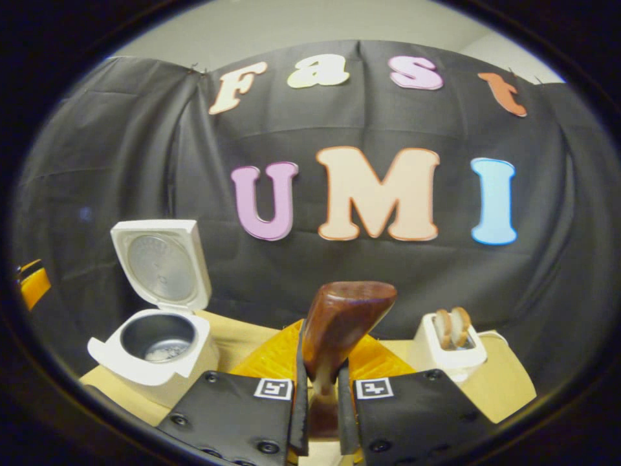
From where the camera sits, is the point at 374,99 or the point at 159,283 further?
the point at 374,99

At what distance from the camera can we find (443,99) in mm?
491

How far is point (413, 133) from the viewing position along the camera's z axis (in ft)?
1.79

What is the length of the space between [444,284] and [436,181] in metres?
0.38

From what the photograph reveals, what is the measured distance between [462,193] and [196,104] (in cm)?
108.4

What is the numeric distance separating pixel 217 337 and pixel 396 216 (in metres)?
0.71

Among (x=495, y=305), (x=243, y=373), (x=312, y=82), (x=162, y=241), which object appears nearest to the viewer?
(x=243, y=373)

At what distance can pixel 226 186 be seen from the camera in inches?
28.45

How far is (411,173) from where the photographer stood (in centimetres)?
56.3

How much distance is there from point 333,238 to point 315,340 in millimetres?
592

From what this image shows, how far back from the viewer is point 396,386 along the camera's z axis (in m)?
0.06

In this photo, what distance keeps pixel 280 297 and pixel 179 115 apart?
1.00 m

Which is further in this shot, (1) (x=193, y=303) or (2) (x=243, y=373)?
(1) (x=193, y=303)

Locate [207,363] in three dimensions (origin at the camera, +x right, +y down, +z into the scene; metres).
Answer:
(-0.222, 0.305, 0.313)

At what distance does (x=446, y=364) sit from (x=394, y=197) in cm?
52.7

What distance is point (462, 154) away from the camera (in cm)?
50.2

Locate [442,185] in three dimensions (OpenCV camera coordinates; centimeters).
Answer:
(41.0, -17.3, 53.8)

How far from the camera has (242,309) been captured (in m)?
0.80

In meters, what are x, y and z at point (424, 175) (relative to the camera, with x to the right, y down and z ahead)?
(0.348, -0.205, 0.552)

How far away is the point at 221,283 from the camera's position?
78.6 centimetres

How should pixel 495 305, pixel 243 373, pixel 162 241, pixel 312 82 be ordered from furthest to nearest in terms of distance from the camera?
pixel 312 82 > pixel 495 305 > pixel 162 241 > pixel 243 373

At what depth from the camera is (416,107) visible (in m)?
0.53

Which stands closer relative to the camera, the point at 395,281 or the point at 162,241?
the point at 162,241
